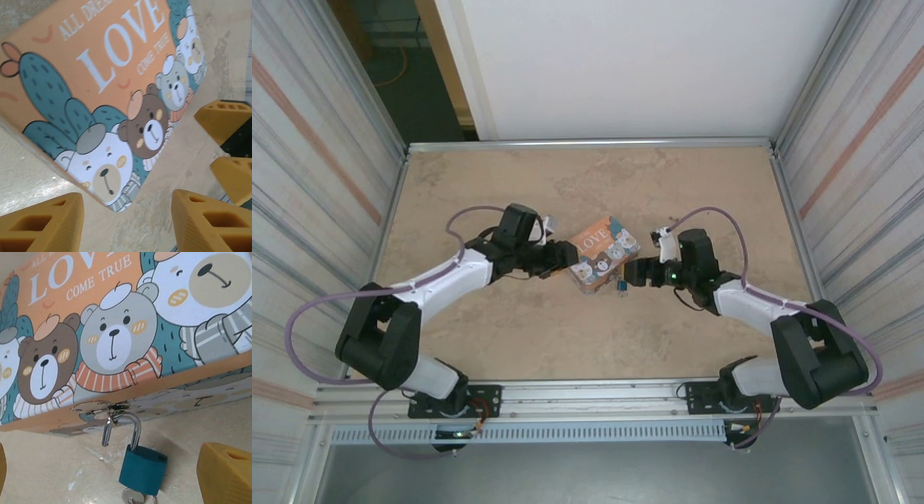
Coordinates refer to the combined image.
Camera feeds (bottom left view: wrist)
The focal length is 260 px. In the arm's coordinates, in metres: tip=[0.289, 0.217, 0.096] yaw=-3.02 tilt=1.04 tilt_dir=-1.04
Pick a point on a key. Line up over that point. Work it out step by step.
Key: at (135, 502)
Going straight down, the gripper lands at: (182, 467)
Gap right in the image ~ -0.034 m
Gap up in the image ~ -0.020 m
Image right, in the arm's axes = (cos(yaw), sin(yaw)) = (cos(-3.02), sin(-3.02)) = (-0.993, -0.121)
Image up, in the arm's axes = (-sin(yaw), cos(yaw)) = (0.121, -0.993)
Move = gap right * image right + gap up * image up = -0.034 * (-0.993, -0.121) + (-0.020) * (0.121, -0.993) = (0.031, 0.024) m
New position = tip + move = (0.289, 0.217) + (0.031, 0.024) = (0.320, 0.241) m
Length of the move = sqrt(0.031**2 + 0.024**2) = 0.039 m
Lined up to begin with (within 0.02 m)? 0.039 >= 0.02, so no
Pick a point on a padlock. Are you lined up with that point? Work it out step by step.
Padlock: at (143, 468)
Going straight down, the gripper lands at: (182, 467)
Gap right in the image ~ -0.015 m
Gap up in the image ~ -0.001 m
Image right, in the arm's axes = (cos(yaw), sin(yaw)) = (cos(-3.02), sin(-3.02)) = (-0.993, -0.121)
Image up, in the arm's axes = (-sin(yaw), cos(yaw)) = (0.121, -0.993)
Move = gap right * image right + gap up * image up = -0.015 * (-0.993, -0.121) + (-0.001) * (0.121, -0.993) = (0.015, 0.003) m
New position = tip + move = (0.289, 0.217) + (0.015, 0.003) = (0.304, 0.220) m
Length of the move = sqrt(0.015**2 + 0.003**2) = 0.015 m
Lined up (within 0.02 m)? 0.015 < 0.02, so yes
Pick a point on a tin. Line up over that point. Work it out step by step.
Tin: at (108, 316)
Going straight down, the gripper lands at: (182, 467)
Gap right in the image ~ -0.003 m
Gap up in the image ~ 0.067 m
Image right, in the arm's axes = (cos(yaw), sin(yaw)) = (cos(-3.02), sin(-3.02)) = (-0.993, -0.121)
Image up, in the arm's axes = (-sin(yaw), cos(yaw)) = (0.121, -0.993)
Move = gap right * image right + gap up * image up = -0.003 * (-0.993, -0.121) + 0.067 * (0.121, -0.993) = (0.011, -0.066) m
New position = tip + move = (0.289, 0.217) + (0.011, -0.066) = (0.300, 0.151) m
Length of the move = sqrt(0.011**2 + (-0.066)**2) = 0.067 m
Lined up to begin with (within 0.02 m)? 0.067 >= 0.02, so no
